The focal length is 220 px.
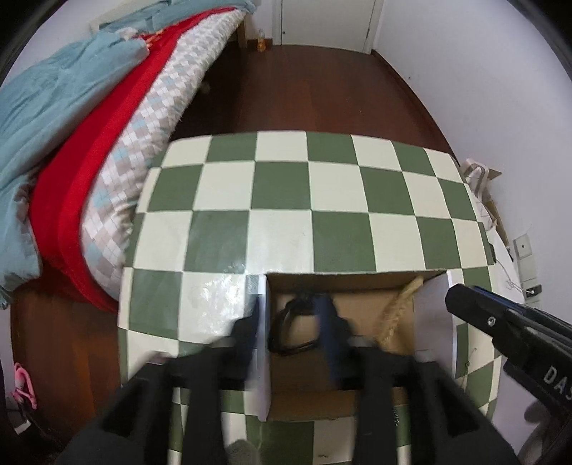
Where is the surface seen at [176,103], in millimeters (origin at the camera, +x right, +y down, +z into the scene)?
(-262, -325, 390)

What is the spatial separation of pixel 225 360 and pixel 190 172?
284 millimetres

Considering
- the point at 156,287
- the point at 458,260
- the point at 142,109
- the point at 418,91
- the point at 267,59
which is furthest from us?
the point at 267,59

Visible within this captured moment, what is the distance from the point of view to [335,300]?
0.23 metres

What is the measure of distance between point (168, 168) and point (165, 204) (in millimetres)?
68

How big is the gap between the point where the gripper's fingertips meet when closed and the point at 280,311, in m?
0.09

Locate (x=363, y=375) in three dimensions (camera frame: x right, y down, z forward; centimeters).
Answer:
(2.6, 4.5, 6.2)

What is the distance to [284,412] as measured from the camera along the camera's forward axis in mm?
142

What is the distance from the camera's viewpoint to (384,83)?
1.21 meters

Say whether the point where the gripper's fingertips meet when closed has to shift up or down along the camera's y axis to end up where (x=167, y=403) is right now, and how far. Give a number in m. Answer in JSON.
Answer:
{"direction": "down", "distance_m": 0.021}

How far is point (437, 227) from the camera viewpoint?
27.0 cm

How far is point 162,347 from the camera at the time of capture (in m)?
0.20

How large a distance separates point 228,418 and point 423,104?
167.4 centimetres

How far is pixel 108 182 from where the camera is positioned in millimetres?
258

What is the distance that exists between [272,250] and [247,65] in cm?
166.1

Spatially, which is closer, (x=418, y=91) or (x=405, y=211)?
(x=405, y=211)

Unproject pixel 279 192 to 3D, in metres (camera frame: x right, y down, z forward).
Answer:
(-0.010, -0.064, 0.277)

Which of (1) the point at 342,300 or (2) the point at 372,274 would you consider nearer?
(2) the point at 372,274

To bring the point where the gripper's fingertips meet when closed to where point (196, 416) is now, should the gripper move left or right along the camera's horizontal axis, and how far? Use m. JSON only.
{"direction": "left", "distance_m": 0.025}

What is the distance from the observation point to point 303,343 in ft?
0.70

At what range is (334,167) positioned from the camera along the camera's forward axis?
29.6 centimetres

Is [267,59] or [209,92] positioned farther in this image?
[267,59]

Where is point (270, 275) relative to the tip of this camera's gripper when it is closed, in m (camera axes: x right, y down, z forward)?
(-0.013, -0.009, 0.040)

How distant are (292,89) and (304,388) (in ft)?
4.56

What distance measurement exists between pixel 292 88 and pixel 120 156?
3.791ft

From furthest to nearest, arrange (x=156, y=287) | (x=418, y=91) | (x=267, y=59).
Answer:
(x=267, y=59), (x=418, y=91), (x=156, y=287)

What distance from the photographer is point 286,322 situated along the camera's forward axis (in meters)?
0.22
